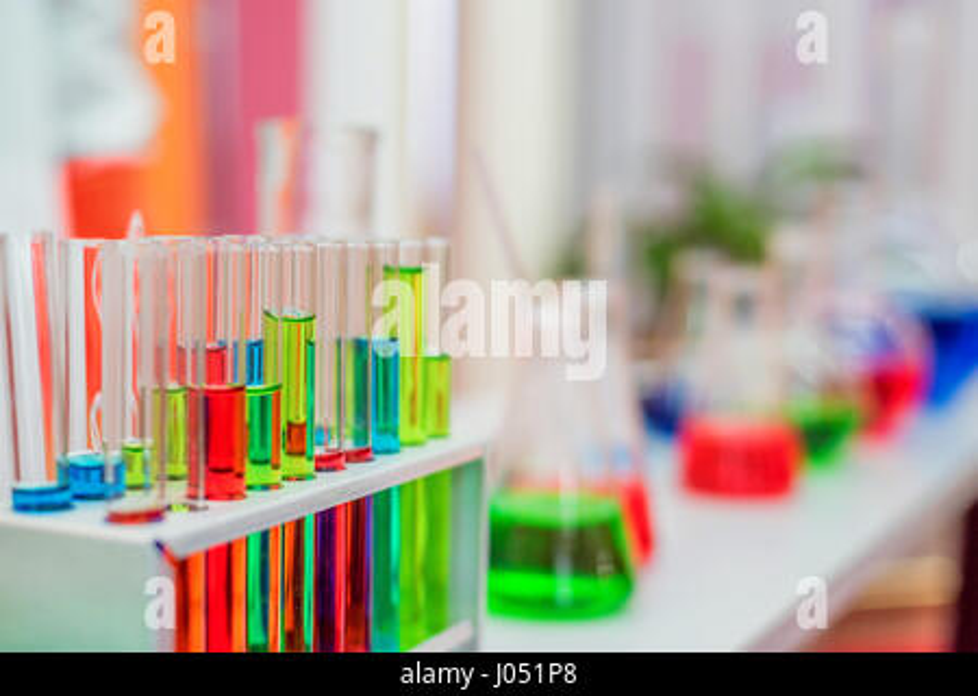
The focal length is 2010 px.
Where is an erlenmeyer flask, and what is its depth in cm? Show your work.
Location: (555, 503)
Edges: (548, 307), (563, 616)
Size in pixels = √((563 - 548)² + (616 - 307)²) = 309 px
Physical size ≈ 12.8 cm
Distance from the camera = focal length · physical size / size in pixels = 2010 · 12.8 / 309 = 83.3 cm
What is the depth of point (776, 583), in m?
0.892
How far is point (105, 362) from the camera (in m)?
0.652
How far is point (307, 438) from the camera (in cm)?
66.5
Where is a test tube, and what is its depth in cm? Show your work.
Location: (387, 446)
Edges: (383, 651), (387, 242)
Size in pixels = √((387 - 383)² + (651 - 242)²) = 409 px
Physical size ≈ 14.2 cm
Distance from the camera = focal length · physical size / size in pixels = 2010 · 14.2 / 409 = 69.8 cm
